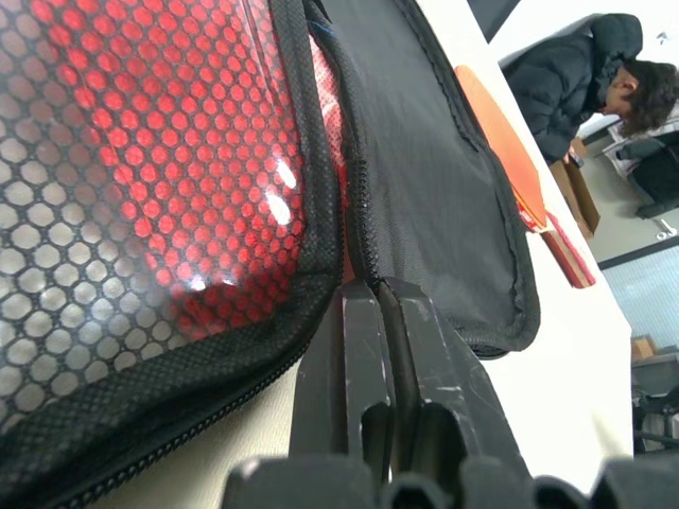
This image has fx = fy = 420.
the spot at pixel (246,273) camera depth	10.5cm.
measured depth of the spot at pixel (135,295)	8.8cm.
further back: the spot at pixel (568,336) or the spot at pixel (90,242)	The spot at pixel (568,336).
